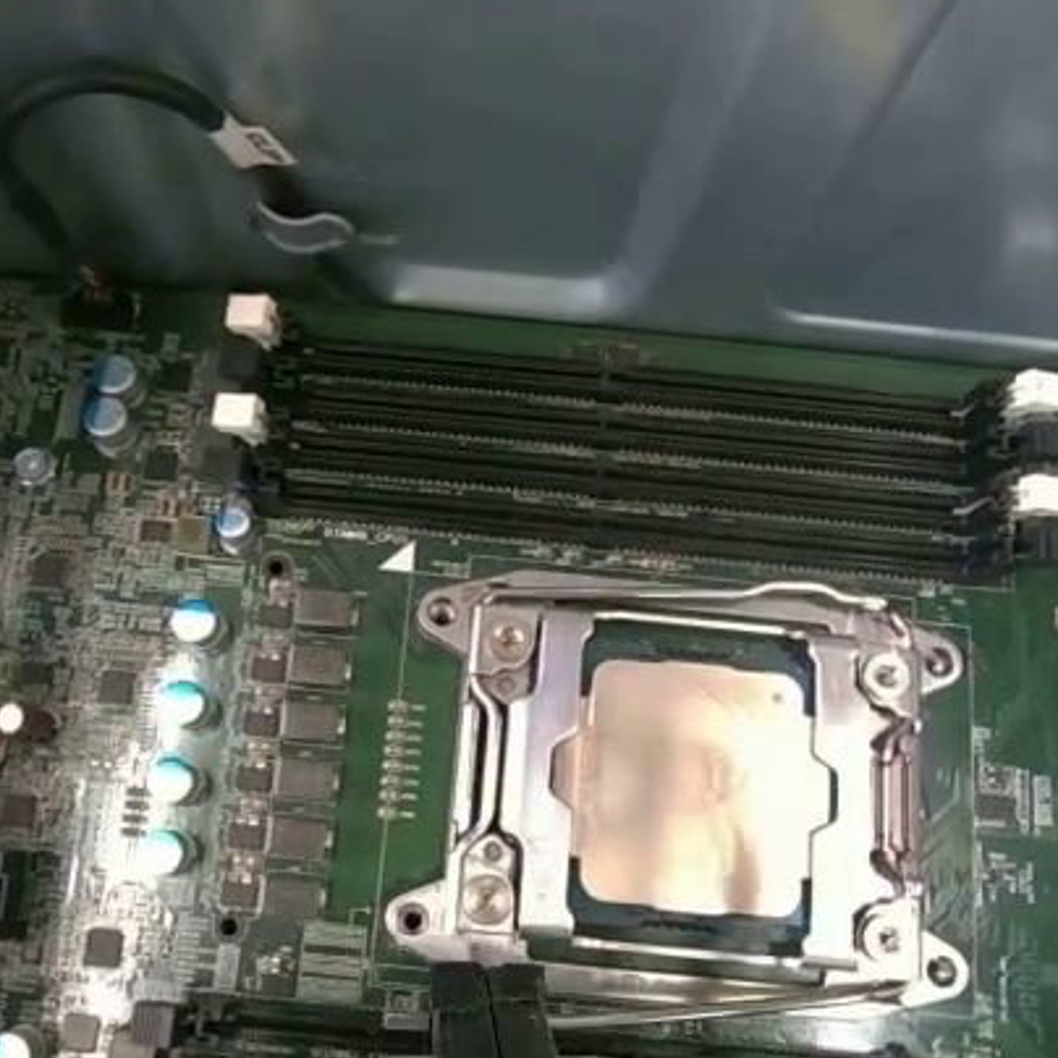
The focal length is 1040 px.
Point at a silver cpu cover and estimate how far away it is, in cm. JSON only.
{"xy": [687, 820], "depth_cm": 18.1}
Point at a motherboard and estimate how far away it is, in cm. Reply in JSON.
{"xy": [291, 598], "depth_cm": 19.6}
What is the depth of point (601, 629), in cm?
19.4
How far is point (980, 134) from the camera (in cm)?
15.1
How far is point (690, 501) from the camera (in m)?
0.20
